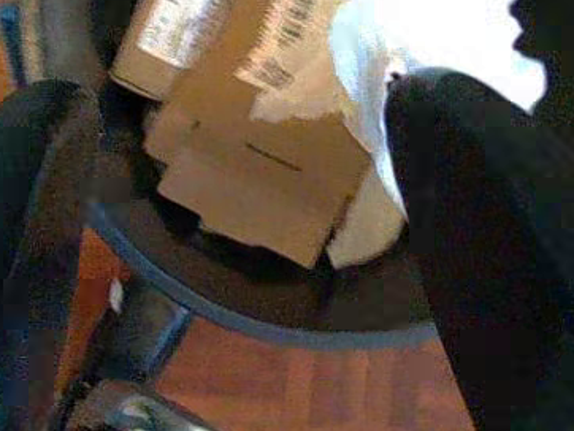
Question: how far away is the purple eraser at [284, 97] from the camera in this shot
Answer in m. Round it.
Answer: This image doesn't seem to have a purple eraser in it.

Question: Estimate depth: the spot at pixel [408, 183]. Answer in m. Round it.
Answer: Maybe 0.10 metres.

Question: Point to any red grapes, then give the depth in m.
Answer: No red grapes in view, so I can't say.

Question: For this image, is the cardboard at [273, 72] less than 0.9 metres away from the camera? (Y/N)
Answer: Y

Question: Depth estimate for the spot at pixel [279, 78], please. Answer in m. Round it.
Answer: Depth: 0.37 metres.

